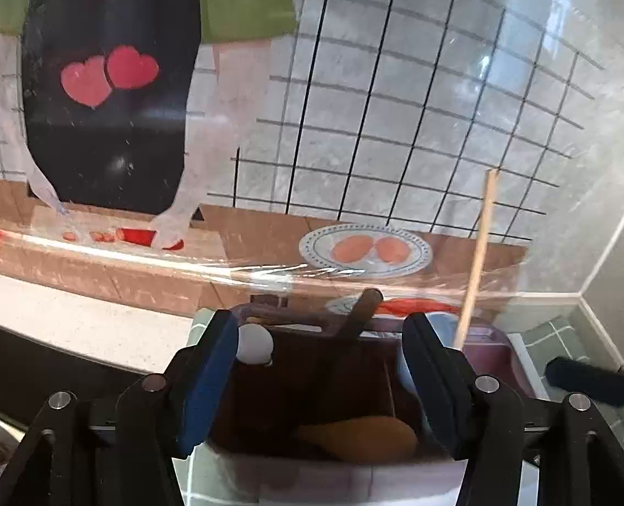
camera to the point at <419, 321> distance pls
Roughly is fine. 11 cm
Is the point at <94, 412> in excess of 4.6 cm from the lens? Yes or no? yes
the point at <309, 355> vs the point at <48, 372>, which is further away the point at <48, 372>
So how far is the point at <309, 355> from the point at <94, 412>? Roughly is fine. 13 cm
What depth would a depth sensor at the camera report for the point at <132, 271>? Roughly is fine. 28 cm
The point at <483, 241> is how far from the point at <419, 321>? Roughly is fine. 11 cm
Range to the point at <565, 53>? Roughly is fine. 18 cm
